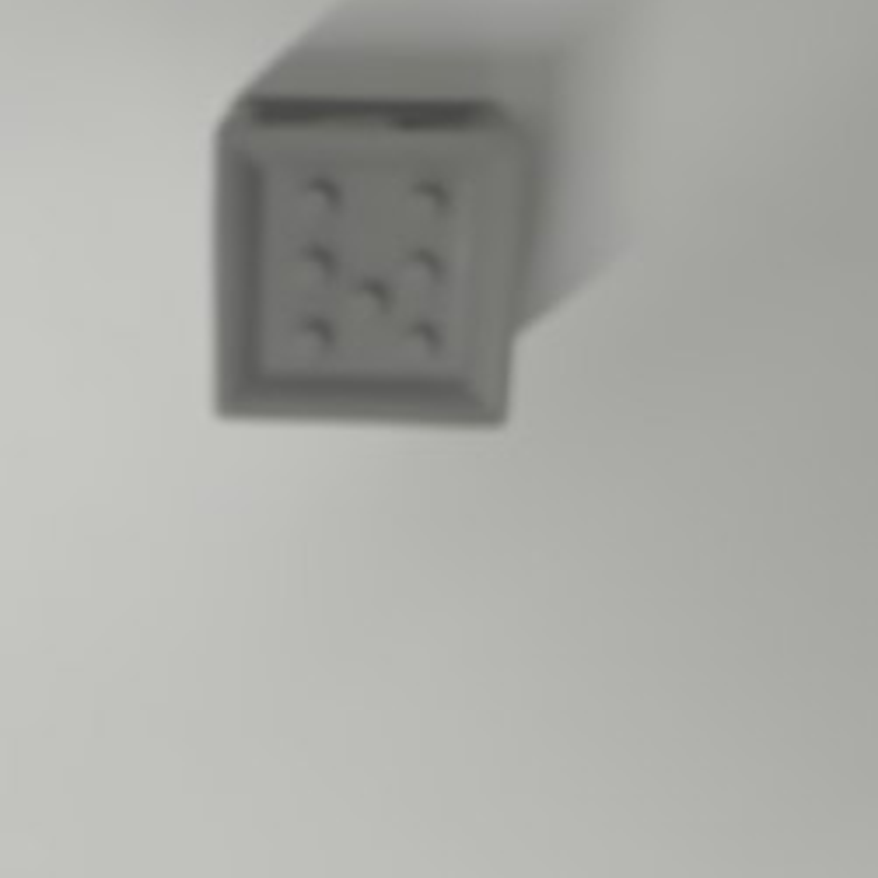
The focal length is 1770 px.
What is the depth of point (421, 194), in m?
0.31
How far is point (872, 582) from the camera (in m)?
0.39
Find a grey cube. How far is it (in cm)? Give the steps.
Pixel: (365, 215)
Opposite edges: (219, 258), (524, 263)
Size in pixels = sqrt((524 - 219)^2 + (263 - 258)^2) = 305 px
Real size: about 5.5 cm
Distance from the camera = focal length * real size / size in pixels = 1770 * 5.5 / 305 = 31.9 cm
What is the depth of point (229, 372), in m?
0.32
